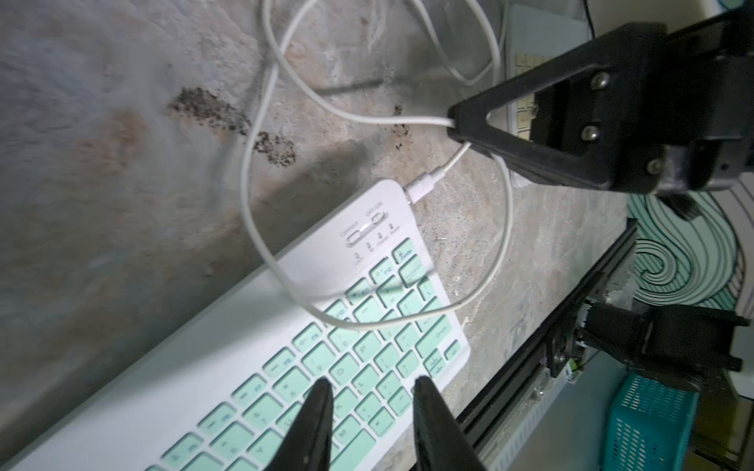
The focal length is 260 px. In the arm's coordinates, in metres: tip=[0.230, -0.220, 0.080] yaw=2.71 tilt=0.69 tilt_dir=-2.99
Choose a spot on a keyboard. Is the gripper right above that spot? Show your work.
Keyboard: at (253, 334)
Spot straight below the gripper: (310, 327)
Offset right in the image ~ -0.029 m
Offset up in the image ~ 0.002 m
Image right, in the arm's axes = (cos(yaw), sin(yaw)) = (cos(2.71), sin(2.71)) = (-0.908, 0.418)
Image up, in the arm's axes = (-sin(yaw), cos(yaw)) = (-0.418, -0.908)
Move = offset right * image right + offset up * image up = -0.029 * (-0.908, 0.418) + 0.002 * (-0.418, -0.908) = (0.025, -0.014) m
New position = tip + move = (0.230, -0.220) + (0.025, -0.014) = (0.255, -0.234) m
Length of the move = sqrt(0.025**2 + (-0.014)**2) = 0.029 m
Lined up (within 0.02 m)? 0.029 >= 0.02, so no
